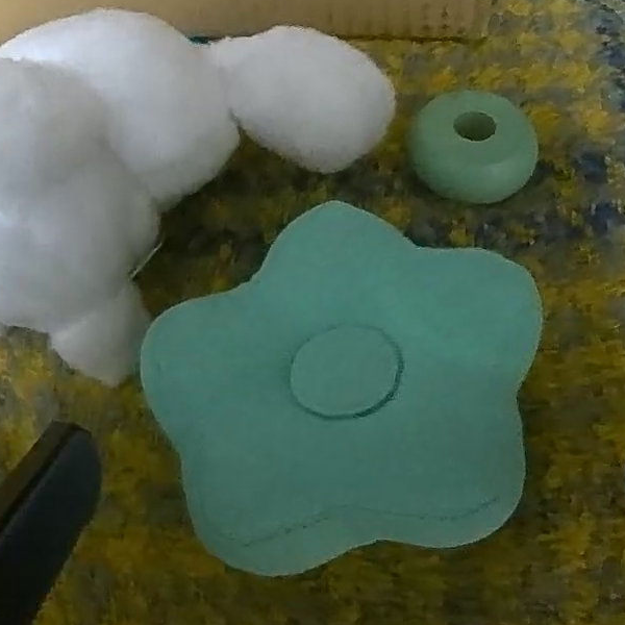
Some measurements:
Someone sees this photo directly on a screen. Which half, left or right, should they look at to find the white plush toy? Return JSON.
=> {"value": "left"}
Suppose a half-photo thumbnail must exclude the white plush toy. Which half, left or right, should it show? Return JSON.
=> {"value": "right"}
